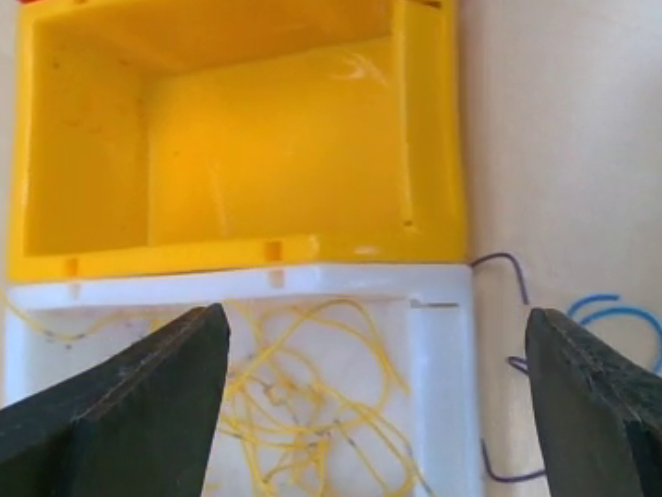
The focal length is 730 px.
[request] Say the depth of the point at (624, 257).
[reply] 27.8 cm
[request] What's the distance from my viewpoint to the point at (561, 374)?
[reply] 11.2 cm
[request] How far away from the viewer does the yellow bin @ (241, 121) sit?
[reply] 35.6 cm
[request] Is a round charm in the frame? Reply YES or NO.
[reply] NO
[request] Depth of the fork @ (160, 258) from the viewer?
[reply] I can't answer that: there isn't a fork in the photo.
